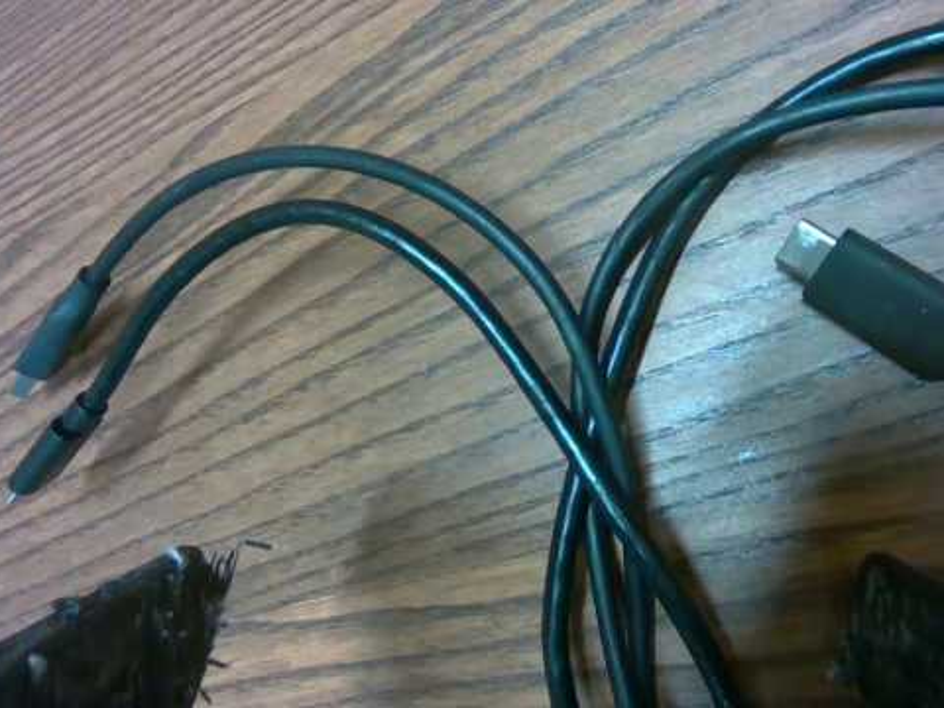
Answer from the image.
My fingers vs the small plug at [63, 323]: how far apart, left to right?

I'd say 4.5 inches to the left.

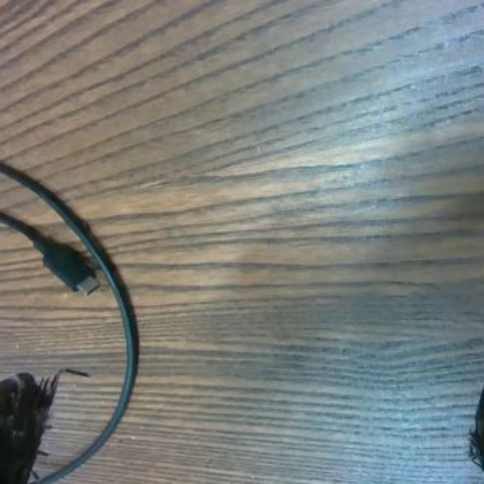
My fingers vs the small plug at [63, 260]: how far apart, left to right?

I'd say 3.7 inches to the left.

